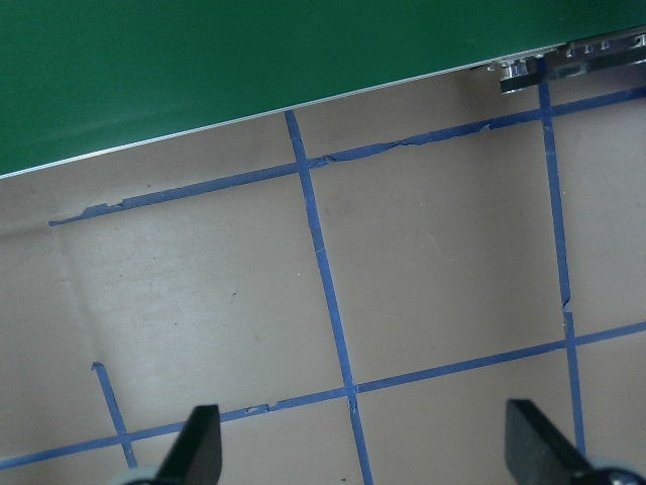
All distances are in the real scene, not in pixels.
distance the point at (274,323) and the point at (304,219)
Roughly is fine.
11 cm.
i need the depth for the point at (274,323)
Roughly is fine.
48 cm.
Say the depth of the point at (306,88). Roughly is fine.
36 cm.
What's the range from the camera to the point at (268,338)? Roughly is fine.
48 cm.
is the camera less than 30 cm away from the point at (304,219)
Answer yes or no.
No.
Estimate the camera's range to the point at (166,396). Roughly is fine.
49 cm.
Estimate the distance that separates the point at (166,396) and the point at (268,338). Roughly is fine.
12 cm.
